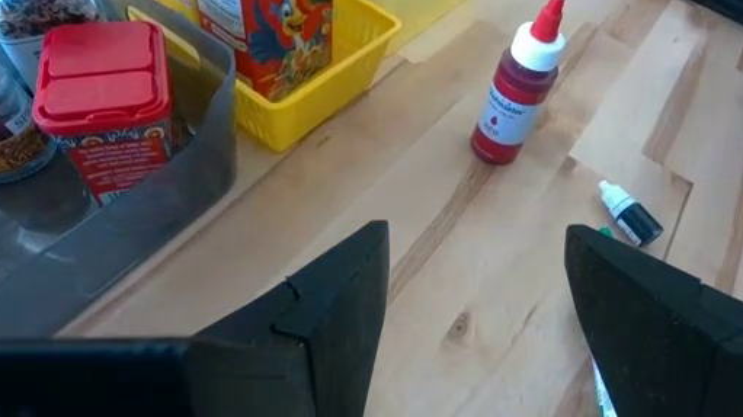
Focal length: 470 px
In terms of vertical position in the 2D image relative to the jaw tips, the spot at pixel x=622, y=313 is further down.
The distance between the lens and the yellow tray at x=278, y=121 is 256 millimeters.
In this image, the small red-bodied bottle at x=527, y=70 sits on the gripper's right.
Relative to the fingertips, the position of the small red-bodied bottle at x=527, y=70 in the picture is higher.
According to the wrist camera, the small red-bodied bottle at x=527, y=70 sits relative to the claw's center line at 13 millimeters up.
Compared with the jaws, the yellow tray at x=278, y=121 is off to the left.
